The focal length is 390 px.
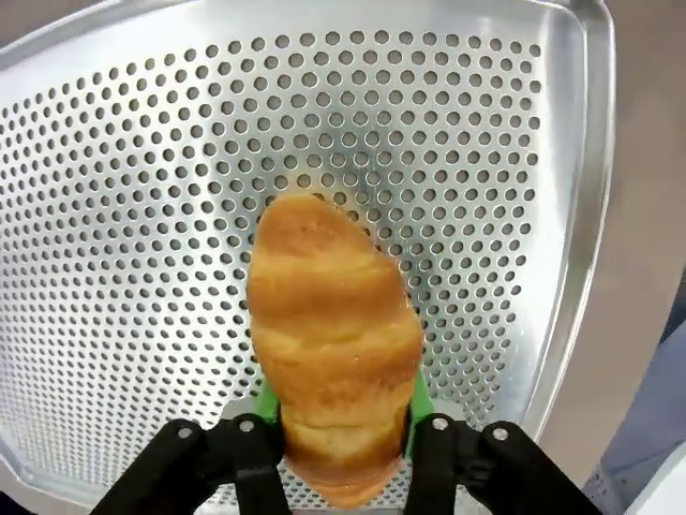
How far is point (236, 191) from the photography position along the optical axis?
0.136 metres

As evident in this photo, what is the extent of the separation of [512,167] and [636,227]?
7.7 centimetres

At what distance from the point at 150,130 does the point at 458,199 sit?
0.116 metres

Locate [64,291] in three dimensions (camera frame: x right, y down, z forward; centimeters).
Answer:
(-13.2, 1.2, 15.1)

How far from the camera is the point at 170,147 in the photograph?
127 millimetres

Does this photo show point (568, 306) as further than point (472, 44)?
Yes

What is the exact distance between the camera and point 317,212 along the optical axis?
0.341ft

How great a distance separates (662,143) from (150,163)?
0.717ft

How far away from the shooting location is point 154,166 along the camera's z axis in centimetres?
13.0

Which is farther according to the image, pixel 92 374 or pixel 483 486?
pixel 92 374

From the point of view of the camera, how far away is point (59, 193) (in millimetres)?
131

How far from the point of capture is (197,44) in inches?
4.38

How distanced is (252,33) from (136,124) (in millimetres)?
54

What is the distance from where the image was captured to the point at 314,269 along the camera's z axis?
0.332 ft

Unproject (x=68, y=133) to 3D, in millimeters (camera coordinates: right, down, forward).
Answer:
(-110, -53, 121)

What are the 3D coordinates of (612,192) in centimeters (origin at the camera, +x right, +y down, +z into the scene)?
(11.6, -3.1, 13.7)

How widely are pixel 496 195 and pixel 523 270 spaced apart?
3.6 centimetres

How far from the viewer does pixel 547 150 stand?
0.426 ft

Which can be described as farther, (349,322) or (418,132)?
(418,132)

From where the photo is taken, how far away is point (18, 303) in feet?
0.502

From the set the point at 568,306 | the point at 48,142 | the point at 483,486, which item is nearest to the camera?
the point at 483,486

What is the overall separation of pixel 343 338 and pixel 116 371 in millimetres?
139

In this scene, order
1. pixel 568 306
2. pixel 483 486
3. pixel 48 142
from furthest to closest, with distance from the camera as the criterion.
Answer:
pixel 568 306 > pixel 48 142 > pixel 483 486
